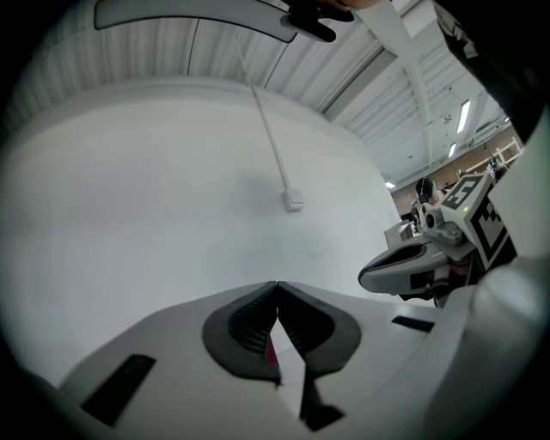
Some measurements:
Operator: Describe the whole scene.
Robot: A wide-angle view looks past a pair of dark gripper fingers on a pale gripper body toward a plain white wall with a small white box and a conduit running up from it. Above is a ribbed ceiling with lights, and on the right is another gripper-like device with black-and-white square markers. A cluttered part of the room is visible in the background behind it.
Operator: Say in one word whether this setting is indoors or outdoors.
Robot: Indoors
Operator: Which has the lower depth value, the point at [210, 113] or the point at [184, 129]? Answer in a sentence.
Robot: The point at [184, 129] is closer.
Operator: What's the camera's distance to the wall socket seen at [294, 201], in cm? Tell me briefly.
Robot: About 52.9 centimetres.
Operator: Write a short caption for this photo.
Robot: Gripper facing a white wall
